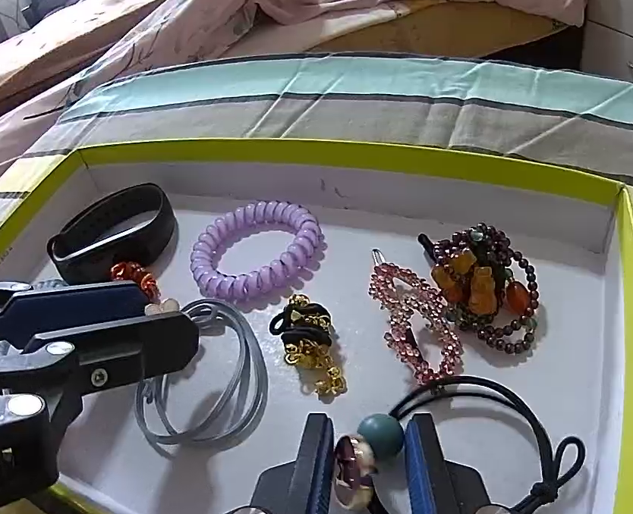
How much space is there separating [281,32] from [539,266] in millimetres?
720

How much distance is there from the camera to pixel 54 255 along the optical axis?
0.650 feet

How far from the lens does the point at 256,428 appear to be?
0.139 meters

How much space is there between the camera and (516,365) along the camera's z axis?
13.4cm

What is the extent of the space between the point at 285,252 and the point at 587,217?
11.4cm

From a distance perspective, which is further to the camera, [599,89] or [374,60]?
[374,60]

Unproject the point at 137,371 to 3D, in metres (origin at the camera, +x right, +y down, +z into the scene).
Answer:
(-0.050, 0.030, 0.121)

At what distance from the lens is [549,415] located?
0.121 m

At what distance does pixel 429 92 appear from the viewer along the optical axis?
0.261 meters

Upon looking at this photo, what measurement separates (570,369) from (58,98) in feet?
2.269

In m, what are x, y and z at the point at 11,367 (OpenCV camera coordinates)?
(-0.070, 0.022, 0.087)

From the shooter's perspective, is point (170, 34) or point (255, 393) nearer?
point (255, 393)

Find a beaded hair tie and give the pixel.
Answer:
[381,434]

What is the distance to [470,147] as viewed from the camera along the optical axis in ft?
0.716

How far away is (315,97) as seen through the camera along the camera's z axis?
0.925 feet

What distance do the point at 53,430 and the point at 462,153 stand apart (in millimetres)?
155

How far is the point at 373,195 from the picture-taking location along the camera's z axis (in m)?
0.189

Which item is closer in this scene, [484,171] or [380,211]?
[484,171]
